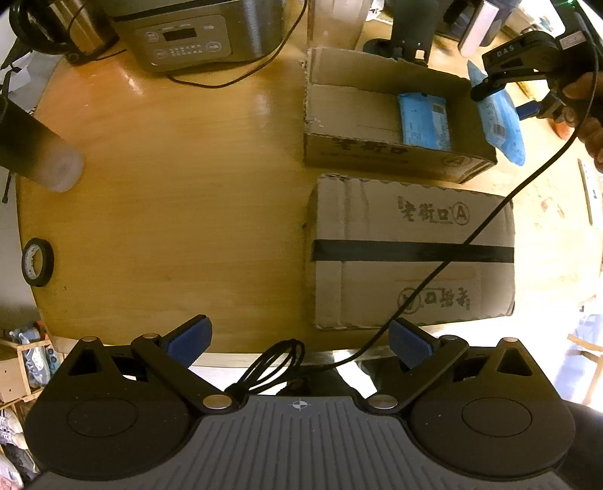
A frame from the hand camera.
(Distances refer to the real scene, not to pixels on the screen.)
As the crow flies, the spot at pixel (472,277) to the spot at pixel (341,249) is 5.4 in.
The nearer to the camera, of the spot at pixel (472,277) and the spot at pixel (211,278), is the spot at pixel (472,277).
The camera is separated from the spot at pixel (345,52) by 9.6 in.
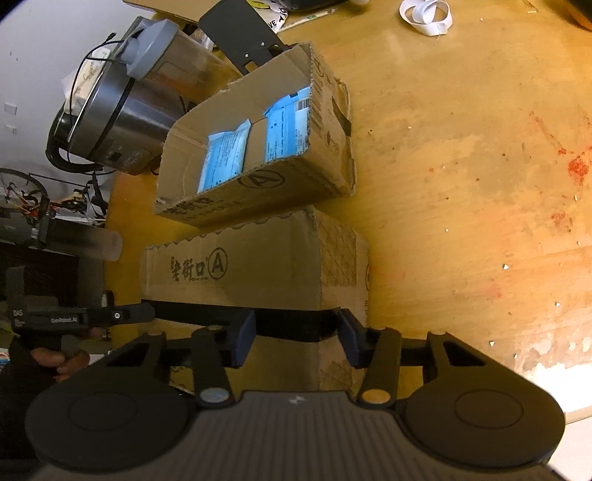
As the crow flies, the spot at pixel (451,127) to the spot at pixel (457,236) is 3.8 in.
The nearer to the camera, of the spot at pixel (501,249) and the spot at pixel (358,30), is the spot at pixel (501,249).
The camera is separated from the spot at pixel (448,157) by 7.7 in.
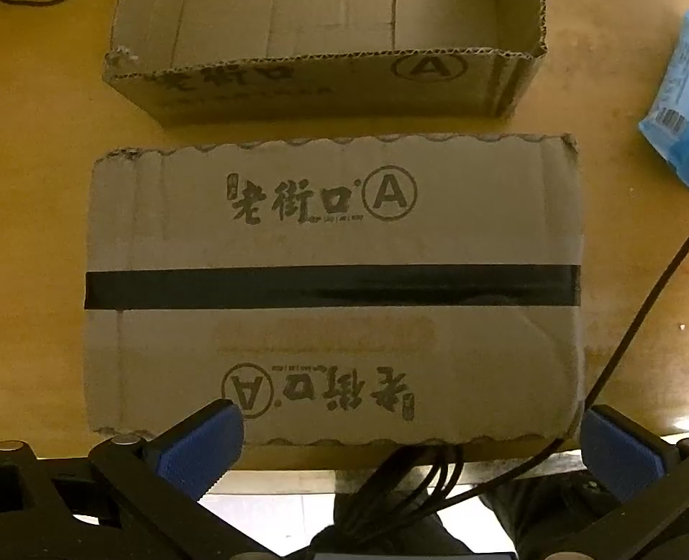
As the crow flies, the spot at pixel (375,248) to the spot at pixel (339,57) is 3.7 in.
The nearer to the camera, of the spot at pixel (401,81) and the spot at pixel (337,130), is the spot at pixel (401,81).
The camera is separated from the spot at pixel (375,248) by 8.7 in.
